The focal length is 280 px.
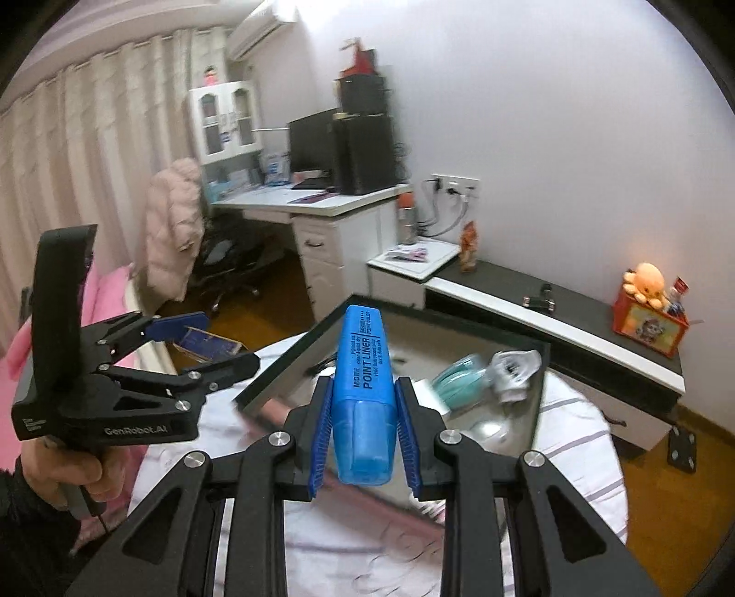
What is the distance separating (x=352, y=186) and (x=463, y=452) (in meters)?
1.278

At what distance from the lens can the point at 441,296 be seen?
3.603ft

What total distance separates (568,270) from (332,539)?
4.159 feet

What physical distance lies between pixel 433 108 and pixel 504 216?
23.80 inches

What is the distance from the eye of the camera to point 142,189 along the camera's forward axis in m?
1.604

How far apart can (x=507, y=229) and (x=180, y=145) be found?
2420mm

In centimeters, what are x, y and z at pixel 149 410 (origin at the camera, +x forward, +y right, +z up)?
(9.7, -9.6, -4.3)

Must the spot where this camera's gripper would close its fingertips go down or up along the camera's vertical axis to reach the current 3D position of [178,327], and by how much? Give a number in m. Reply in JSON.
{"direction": "up", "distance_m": 0.027}

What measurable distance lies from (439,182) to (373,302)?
42.83 inches

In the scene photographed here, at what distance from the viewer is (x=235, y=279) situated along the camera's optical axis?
2.003m

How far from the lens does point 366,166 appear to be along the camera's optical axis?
1.150 metres

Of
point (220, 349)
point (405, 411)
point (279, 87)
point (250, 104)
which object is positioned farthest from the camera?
point (250, 104)

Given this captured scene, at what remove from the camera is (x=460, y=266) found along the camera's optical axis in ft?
3.960

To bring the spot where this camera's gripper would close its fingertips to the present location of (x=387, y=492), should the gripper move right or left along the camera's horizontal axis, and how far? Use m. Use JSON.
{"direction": "right", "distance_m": 0.023}

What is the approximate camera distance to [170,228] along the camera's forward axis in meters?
1.343

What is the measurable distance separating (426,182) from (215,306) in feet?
5.268

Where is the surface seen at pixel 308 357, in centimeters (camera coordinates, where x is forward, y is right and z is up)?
(35.1, -6.7, -5.3)

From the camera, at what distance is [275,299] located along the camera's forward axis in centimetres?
196.9

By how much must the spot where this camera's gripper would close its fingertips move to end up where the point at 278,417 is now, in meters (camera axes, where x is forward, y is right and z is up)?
(0.125, -0.082, -0.063)

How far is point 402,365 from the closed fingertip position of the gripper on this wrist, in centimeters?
23.5

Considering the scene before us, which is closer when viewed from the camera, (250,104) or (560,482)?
(560,482)

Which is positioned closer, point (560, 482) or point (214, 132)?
point (560, 482)

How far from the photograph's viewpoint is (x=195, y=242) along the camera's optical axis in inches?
58.48

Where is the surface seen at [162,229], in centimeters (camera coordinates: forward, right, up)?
(133.2, -118.9, 51.3)

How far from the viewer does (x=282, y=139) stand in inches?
72.94

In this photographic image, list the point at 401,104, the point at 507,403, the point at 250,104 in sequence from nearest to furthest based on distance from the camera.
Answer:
the point at 507,403
the point at 401,104
the point at 250,104

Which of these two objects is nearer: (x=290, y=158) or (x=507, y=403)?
(x=507, y=403)
